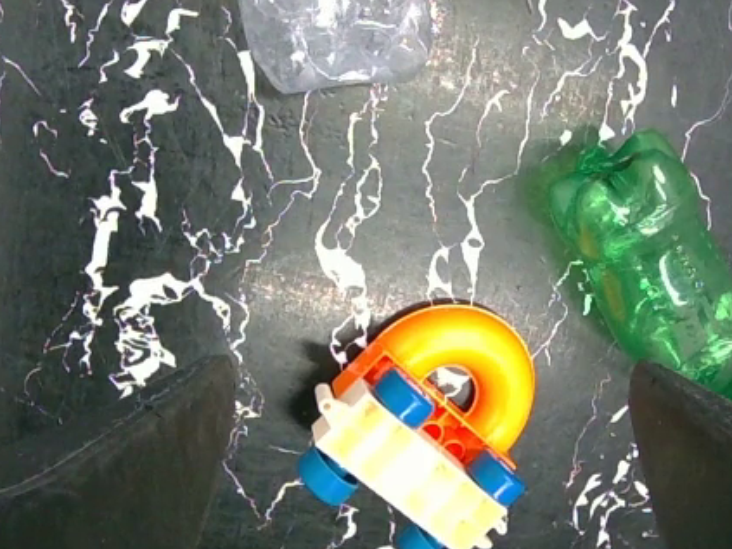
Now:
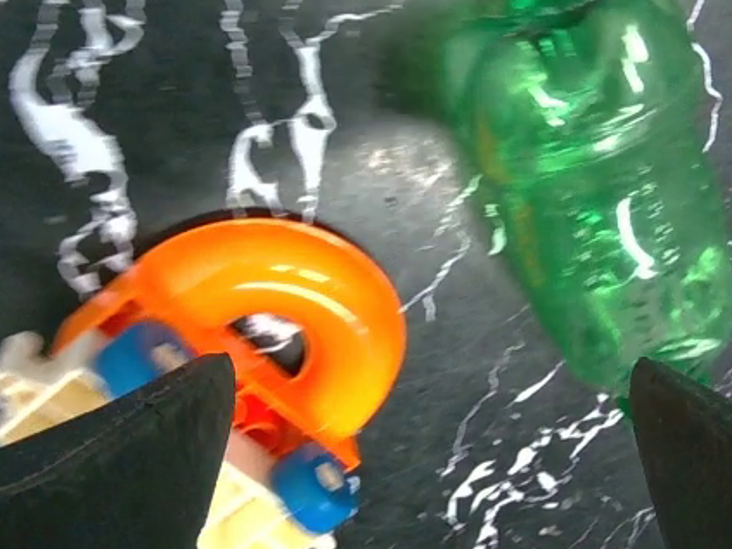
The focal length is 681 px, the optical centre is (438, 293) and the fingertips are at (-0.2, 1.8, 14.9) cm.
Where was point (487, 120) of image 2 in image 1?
[585, 222]
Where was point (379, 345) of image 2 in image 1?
[520, 384]
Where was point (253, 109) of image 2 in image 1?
[439, 240]
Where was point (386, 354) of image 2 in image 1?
[525, 389]
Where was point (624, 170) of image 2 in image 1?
[663, 240]
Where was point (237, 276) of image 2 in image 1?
[435, 342]
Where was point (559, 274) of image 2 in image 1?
[633, 309]
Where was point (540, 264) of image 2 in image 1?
[622, 306]
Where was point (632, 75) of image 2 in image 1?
[660, 190]
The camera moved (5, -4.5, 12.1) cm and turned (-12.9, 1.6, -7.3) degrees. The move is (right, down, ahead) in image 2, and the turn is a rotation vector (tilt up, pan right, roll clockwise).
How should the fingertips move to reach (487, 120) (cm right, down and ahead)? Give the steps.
In image 1: (585, 222)
Lens distortion: small
Corrected for the turn = (585, 222) rotated by (12.9, -1.6, 7.3) degrees = (590, 81)
Parallax in x = 590 - 487 = 103 px
Pixels from centre = 590 - 438 = 152 px
Depth = (focal length × move right - pixels from centre × move ahead) / parallax = (681 × 5 - 152 × 12.1) / 103 = (3405 - 1839.2) / 103 = 1565.8 / 103 = 15.2 cm
Right of the camera = (x - centre x) × depth / focal length = (487 - 438) × 15.2 / 681 = 1.1 cm
Down from the camera = (y - centre y) × depth / focal length = (120 - 293) × 15.2 / 681 = -3.9 cm
From the fingertips = (right, down, depth) - fingertips = (1.1, -3.9, 15.2) - (-0.2, 1.8, 14.9) = (1.3, -5.7, 0.3) cm
Between the fingers? no
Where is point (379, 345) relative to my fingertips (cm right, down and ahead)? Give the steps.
In image 1: (520, 384)
Lens distortion: small
Corrected for the turn = (520, 384) rotated by (12.9, -1.6, 7.3) degrees = (498, 239)
Parallax in x = 498 - 379 = 119 px
Pixels from centre = 498 - 438 = 60 px
Depth = (focal length × move right - pixels from centre × move ahead) / parallax = (681 × 5 - 60 × 12.1) / 119 = (3405 - 726) / 119 = 2679 / 119 = 22.5 cm
Right of the camera = (x - centre x) × depth / focal length = (379 - 438) × 22.5 / 681 = -1.9 cm
Down from the camera = (y - centre y) × depth / focal length = (345 - 293) × 22.5 / 681 = 1.7 cm
From the fingertips = (right, down, depth) - fingertips = (-1.9, 1.7, 22.5) - (-0.2, 1.8, 14.9) = (-1.7, -0.1, 7.6) cm
Between the fingers? no
